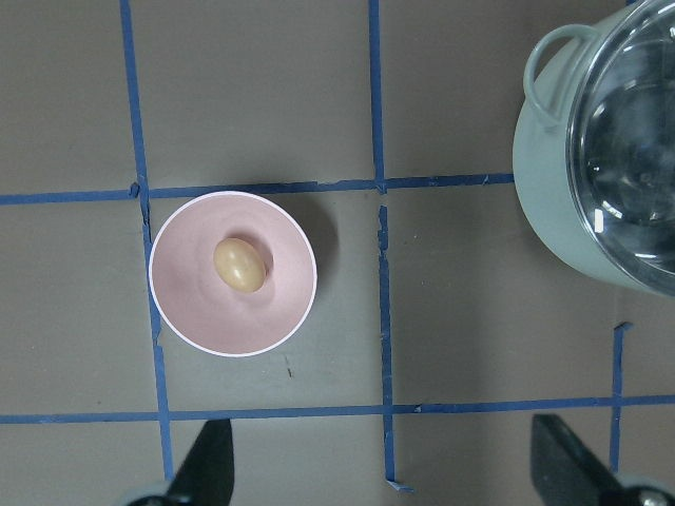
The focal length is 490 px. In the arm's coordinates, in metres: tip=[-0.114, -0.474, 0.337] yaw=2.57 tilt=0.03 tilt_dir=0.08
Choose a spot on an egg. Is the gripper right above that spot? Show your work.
Egg: at (237, 263)
Where the gripper would land: (361, 268)
Error right in the image ≈ -0.119 m
Error up in the image ≈ 0.011 m
Image right, in the arm's axes = (cos(yaw), sin(yaw)) = (cos(2.57), sin(2.57)) = (-0.841, 0.541)
Image up, in the arm's axes = (-sin(yaw), cos(yaw)) = (-0.541, -0.841)
Move = error right * image right + error up * image up = -0.119 * (-0.841, 0.541) + 0.011 * (-0.541, -0.841) = (0.094, -0.074) m
Goal = tip + move = (-0.114, -0.474) + (0.094, -0.074) = (-0.020, -0.548) m
Distance to move = sqrt(0.094^2 + (-0.074)^2) = 0.120 m
Lined up (within 0.02 m)? 0.120 >= 0.02, so no
